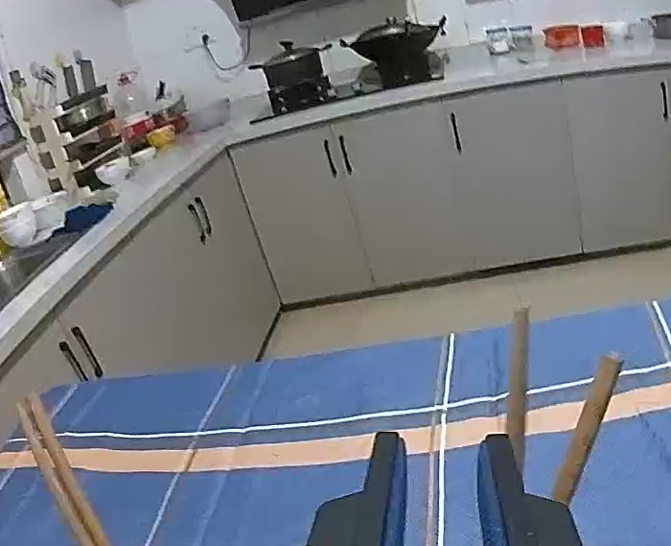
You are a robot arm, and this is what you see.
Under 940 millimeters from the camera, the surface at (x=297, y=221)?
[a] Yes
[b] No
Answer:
b
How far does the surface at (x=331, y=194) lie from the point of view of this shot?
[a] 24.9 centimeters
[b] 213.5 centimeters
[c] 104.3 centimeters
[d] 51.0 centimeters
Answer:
b
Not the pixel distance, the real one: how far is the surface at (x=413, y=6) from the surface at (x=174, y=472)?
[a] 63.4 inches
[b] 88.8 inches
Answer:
b
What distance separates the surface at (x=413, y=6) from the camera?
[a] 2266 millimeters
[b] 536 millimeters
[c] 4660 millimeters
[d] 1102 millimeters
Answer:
a
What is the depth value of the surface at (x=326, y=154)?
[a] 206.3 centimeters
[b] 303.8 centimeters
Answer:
a
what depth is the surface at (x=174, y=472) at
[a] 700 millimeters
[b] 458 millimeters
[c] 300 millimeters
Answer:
b
